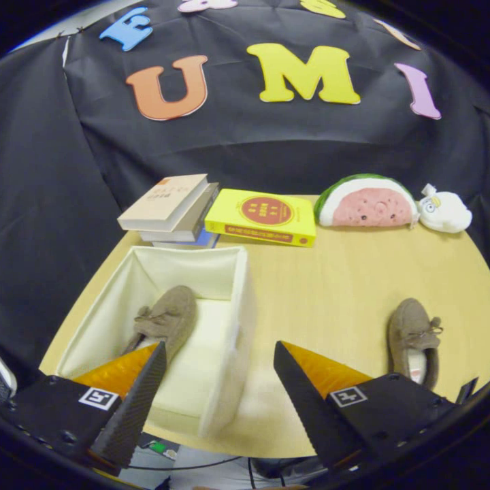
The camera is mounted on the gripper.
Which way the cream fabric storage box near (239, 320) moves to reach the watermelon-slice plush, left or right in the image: right.
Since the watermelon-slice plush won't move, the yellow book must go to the right in the image to meet it.
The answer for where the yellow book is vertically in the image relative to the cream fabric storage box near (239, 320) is up.
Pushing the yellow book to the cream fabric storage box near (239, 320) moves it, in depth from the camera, closer
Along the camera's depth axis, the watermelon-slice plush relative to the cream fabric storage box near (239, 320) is farther.
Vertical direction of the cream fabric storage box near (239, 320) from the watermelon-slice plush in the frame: down
